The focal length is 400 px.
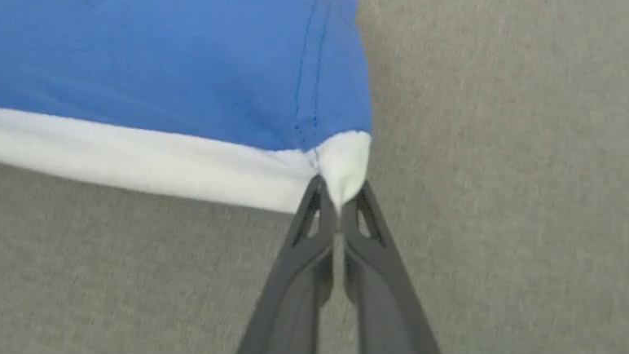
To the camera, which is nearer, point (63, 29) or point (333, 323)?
point (333, 323)

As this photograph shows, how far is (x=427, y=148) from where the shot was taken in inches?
7.45

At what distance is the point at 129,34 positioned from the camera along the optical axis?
0.610ft

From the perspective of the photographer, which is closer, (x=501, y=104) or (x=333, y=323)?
(x=333, y=323)

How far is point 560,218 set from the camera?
17.9 centimetres

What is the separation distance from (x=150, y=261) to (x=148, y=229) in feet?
0.043

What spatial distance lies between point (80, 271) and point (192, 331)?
5.2 centimetres

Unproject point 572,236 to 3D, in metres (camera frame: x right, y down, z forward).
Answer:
(0.116, 0.027, 0.177)

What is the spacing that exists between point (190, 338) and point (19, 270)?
0.245 ft

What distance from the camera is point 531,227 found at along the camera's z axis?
17.7cm

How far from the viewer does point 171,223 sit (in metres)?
0.175

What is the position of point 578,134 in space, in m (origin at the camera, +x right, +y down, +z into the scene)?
(0.135, -0.021, 0.196)

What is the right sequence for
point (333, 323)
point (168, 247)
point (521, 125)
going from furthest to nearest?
point (521, 125)
point (168, 247)
point (333, 323)

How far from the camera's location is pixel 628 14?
233mm

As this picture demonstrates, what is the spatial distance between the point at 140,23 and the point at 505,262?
0.647 ft

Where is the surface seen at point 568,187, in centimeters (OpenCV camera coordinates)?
(12.0, 0.5, 18.5)

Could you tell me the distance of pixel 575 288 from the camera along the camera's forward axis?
16.9 centimetres

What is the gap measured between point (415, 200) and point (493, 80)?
8.4cm

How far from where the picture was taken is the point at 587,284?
0.556 ft

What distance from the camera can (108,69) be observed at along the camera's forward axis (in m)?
0.181

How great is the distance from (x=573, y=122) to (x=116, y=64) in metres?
0.225

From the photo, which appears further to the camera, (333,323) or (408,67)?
(408,67)

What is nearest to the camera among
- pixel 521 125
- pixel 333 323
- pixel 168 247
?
pixel 333 323
